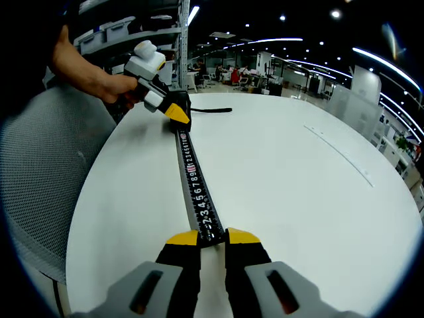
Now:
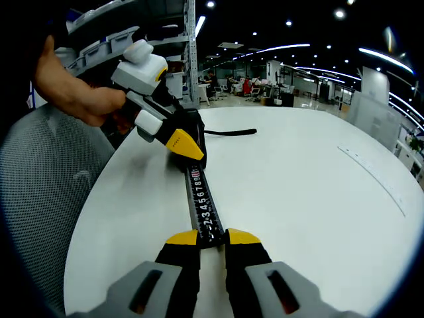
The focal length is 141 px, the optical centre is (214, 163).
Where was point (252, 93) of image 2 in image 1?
[240, 82]
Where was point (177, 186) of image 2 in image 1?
[170, 141]
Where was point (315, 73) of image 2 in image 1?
[306, 67]
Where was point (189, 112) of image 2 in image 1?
[180, 93]
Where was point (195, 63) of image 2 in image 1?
[186, 53]
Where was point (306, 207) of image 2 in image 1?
[260, 154]
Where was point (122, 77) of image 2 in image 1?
[134, 67]
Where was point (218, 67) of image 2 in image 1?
[208, 56]
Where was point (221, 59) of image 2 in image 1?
[211, 48]
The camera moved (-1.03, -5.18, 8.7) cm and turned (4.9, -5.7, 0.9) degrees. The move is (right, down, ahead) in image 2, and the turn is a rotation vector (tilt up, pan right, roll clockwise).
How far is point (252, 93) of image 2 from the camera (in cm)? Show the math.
Match in image 1: (240, 82)
Lens distortion: too large to triangulate
Depth by eye ≈ 452.2 cm
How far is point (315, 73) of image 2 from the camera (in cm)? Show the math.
Match in image 1: (306, 67)
Lens distortion: too large to triangulate
Depth by eye ≈ 402.3 cm
